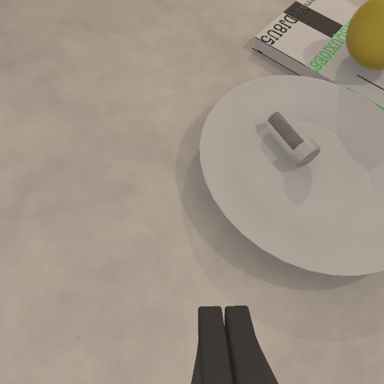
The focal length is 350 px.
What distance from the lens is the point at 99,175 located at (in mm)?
269

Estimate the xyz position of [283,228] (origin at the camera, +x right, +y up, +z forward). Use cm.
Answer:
(6.7, -2.7, 25.4)

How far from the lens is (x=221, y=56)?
354 mm

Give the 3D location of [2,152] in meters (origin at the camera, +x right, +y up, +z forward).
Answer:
(-0.147, 0.031, 0.269)

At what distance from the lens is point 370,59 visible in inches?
12.55

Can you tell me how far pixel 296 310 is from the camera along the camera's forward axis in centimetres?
23.4

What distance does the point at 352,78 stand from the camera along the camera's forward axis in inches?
13.32

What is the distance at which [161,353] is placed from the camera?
211 mm

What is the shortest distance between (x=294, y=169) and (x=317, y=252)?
0.252 ft

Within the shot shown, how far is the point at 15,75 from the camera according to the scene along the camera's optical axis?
310 mm

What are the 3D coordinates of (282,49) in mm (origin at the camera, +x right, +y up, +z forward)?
(92, 144, 349)

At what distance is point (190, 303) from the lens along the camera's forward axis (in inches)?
8.98

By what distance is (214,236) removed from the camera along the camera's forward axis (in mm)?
254
